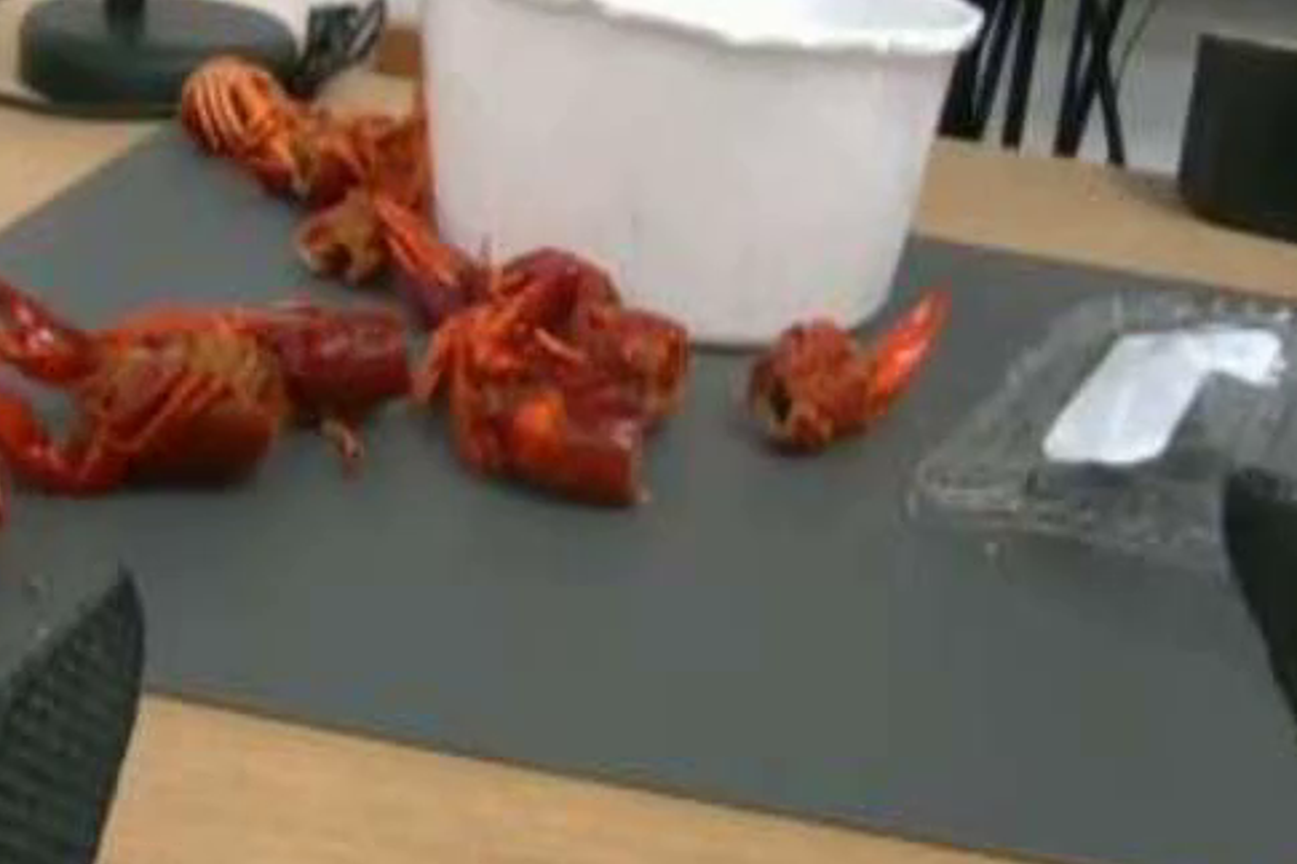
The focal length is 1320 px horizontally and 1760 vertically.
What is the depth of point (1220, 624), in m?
0.345
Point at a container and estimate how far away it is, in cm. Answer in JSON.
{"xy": [696, 111], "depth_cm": 42.5}
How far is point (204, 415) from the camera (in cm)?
33.3
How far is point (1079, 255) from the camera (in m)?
0.627
